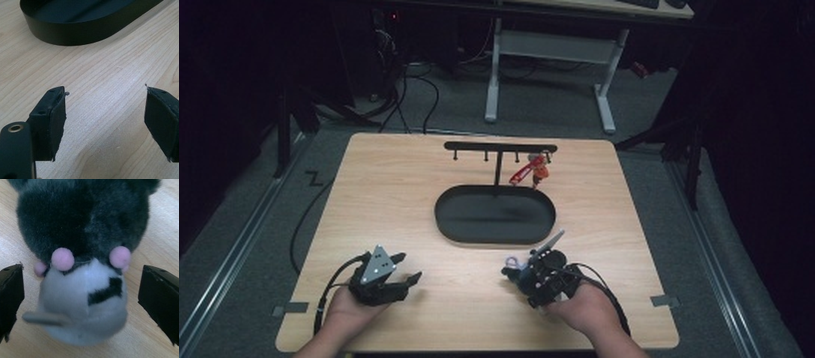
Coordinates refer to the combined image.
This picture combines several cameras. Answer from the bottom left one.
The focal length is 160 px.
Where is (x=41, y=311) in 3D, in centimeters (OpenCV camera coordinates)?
(-2.5, 2.2, 8.2)

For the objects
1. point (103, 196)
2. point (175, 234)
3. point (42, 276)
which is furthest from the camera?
point (175, 234)

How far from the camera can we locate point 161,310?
8.1 centimetres

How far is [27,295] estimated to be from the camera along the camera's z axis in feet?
0.41

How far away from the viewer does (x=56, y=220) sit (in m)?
0.07

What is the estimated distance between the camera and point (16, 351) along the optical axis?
0.13m

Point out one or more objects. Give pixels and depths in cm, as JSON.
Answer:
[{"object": "plush toy", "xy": [83, 249], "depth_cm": 7.5}]

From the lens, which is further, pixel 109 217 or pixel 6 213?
pixel 6 213

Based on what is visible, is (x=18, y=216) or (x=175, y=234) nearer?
(x=18, y=216)

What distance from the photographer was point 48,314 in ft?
0.22

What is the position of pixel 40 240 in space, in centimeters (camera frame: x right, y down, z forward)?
(-2.4, -1.4, 7.6)

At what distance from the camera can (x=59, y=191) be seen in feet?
0.23

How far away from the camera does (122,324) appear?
85 mm

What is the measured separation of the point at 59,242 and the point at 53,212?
0.01 m

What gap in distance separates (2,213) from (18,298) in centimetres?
6.9

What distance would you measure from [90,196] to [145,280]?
0.175 feet

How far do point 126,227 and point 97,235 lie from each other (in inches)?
0.58

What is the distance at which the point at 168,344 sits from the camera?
13.7 centimetres
